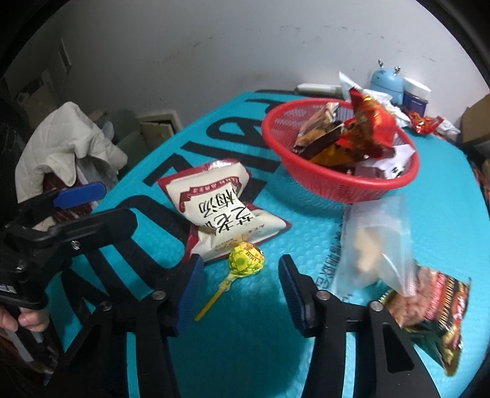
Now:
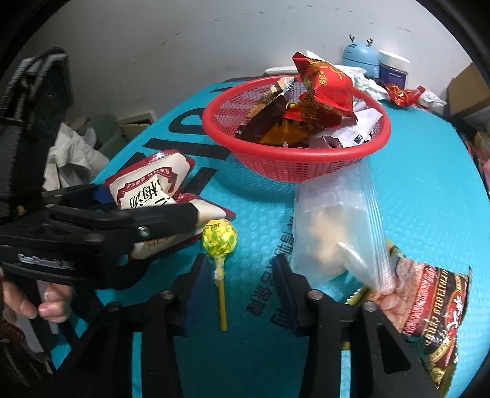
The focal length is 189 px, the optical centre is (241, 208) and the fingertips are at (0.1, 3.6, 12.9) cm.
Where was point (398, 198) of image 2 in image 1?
[418, 219]
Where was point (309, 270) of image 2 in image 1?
[353, 277]
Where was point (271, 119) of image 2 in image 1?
[326, 143]
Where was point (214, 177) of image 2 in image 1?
[265, 188]
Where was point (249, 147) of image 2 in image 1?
[309, 167]
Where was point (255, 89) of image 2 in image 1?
[302, 108]
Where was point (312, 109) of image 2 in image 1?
[360, 139]
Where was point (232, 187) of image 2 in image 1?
[284, 200]
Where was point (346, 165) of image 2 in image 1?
[385, 193]
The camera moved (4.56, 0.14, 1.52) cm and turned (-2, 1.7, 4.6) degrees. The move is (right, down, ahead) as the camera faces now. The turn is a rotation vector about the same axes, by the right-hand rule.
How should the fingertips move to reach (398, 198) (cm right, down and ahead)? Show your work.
In image 1: (418, 219)
Lens distortion: too large to triangulate
Depth by eye ≈ 12.8 cm
Right of the camera ≈ 14.4 cm
Down from the camera ≈ -0.9 cm
From the fingertips = (right, down, depth) - fingertips = (14.4, -0.9, 12.8) - (0.1, 3.6, 12.9) = (14.3, -4.5, -0.1) cm
Would closing now pinch that exact spot? no
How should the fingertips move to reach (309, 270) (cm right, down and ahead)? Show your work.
In image 1: (353, 277)
Lens distortion: too large to triangulate
Depth by eye ≈ 11.2 cm
Right of the camera ≈ 4.4 cm
Down from the camera ≈ 4.0 cm
From the fingertips = (right, down, depth) - fingertips = (4.4, 4.0, 11.2) - (0.1, 3.6, 12.9) = (4.3, 0.4, -1.7) cm
Would closing now pinch that exact spot? maybe
